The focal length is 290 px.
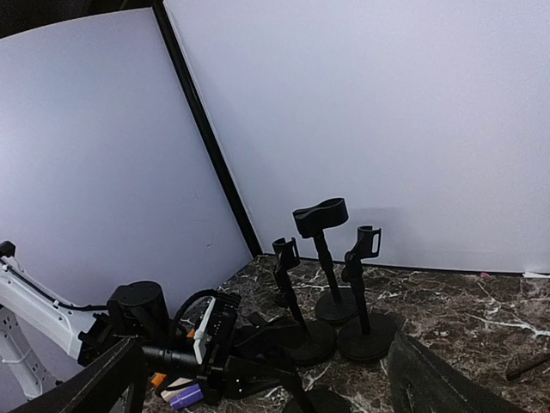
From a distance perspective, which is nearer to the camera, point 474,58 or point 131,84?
point 474,58

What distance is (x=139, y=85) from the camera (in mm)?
774

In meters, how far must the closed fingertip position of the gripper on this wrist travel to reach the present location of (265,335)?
0.210

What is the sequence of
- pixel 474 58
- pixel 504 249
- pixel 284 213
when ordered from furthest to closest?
1. pixel 284 213
2. pixel 504 249
3. pixel 474 58

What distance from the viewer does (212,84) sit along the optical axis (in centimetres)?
82.0

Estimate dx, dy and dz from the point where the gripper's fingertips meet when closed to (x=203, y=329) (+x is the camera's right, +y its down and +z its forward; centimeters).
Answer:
(-6.6, 7.4, 18.7)

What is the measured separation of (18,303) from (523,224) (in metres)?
0.848

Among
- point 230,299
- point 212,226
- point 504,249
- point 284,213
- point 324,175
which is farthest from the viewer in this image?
point 212,226

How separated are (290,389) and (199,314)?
1.651 feet

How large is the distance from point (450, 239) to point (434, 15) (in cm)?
44.5

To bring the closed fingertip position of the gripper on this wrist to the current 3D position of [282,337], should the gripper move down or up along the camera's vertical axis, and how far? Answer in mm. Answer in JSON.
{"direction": "down", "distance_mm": 83}

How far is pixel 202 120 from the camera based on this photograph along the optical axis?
900 mm

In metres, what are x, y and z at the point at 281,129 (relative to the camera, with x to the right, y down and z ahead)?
(0.036, -0.196, 0.730)

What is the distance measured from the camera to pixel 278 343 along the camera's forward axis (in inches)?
11.34

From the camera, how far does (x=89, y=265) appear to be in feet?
2.187

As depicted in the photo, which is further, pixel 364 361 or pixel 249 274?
pixel 249 274

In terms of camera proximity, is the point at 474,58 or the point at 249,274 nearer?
the point at 474,58

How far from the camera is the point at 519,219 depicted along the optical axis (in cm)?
41.8

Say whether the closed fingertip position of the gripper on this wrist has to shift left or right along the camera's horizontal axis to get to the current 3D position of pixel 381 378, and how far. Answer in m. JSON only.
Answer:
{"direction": "right", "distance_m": 0.183}

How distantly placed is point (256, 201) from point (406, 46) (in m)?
0.629

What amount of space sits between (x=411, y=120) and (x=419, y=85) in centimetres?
7.2

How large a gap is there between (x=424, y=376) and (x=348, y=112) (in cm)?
58.6

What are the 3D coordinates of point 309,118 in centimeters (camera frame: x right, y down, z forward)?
(9.9, -20.5, 65.7)

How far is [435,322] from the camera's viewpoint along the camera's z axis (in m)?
0.446

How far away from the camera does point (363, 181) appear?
636 millimetres

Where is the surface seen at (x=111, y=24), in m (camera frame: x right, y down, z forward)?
(-0.477, -0.558, 0.696)

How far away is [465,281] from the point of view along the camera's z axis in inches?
19.48
